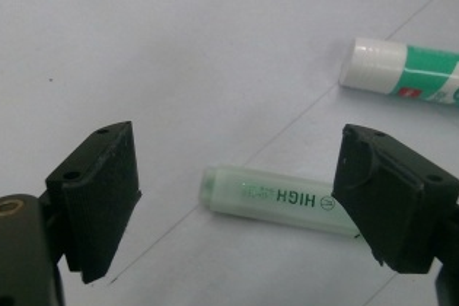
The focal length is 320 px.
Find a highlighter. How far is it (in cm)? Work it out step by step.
Pixel: (271, 200)
Edge pixels: (277, 224), (286, 175)
Size in the image = sqrt((286 - 277)^2 + (224 - 175)^2) = 50 px
Real size: about 2.5 cm
Distance from the camera = focal length * real size / size in the image = 320 * 2.5 / 50 = 16.0 cm
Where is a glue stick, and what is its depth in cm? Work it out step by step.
Pixel: (439, 72)
Edge pixels: (431, 100), (439, 51)
Size in the image = sqrt((439 - 431)^2 + (100 - 51)^2) = 50 px
Real size: about 2.3 cm
Distance from the camera = focal length * real size / size in the image = 320 * 2.3 / 50 = 14.7 cm
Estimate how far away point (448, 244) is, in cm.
7.5
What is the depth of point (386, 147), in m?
0.091
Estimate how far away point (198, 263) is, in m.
0.170
